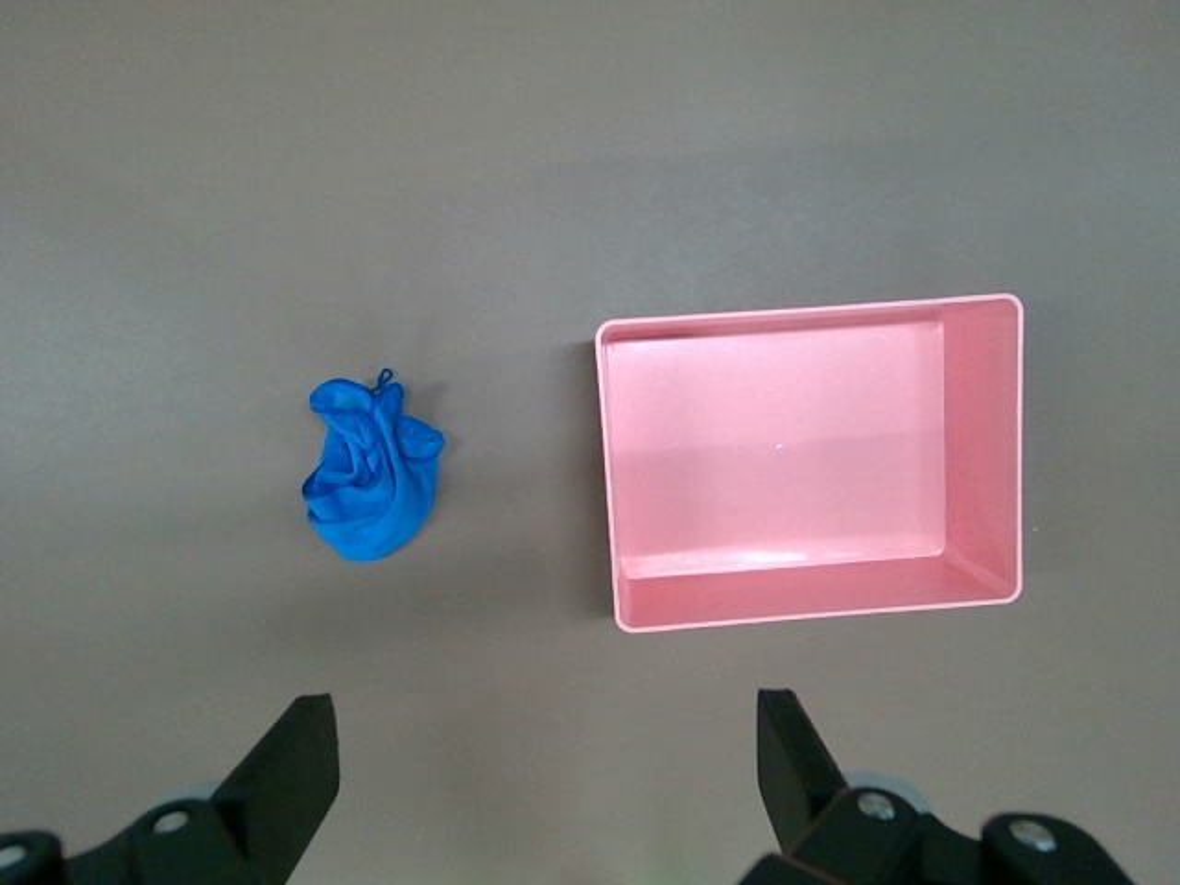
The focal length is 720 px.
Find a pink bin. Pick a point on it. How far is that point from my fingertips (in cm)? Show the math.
Where the fingertips would meet: pixel (547, 705), depth ≈ 16.4 cm
Pink bin: pixel (814, 461), depth ≈ 64.2 cm
Forward = object depth - fingertip depth = 64.2 - 16.4 = 47.8 cm
Right of the fingertips ≈ 20.8 cm
Down from the fingertips ≈ -4.5 cm
Straight-line distance = √(forward² + right² + down²) = √(47.8² + 20.8² + (-4.5)²) = 52.3 cm
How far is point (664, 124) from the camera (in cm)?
60.0
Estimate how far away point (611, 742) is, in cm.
67.4
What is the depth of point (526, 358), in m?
0.626
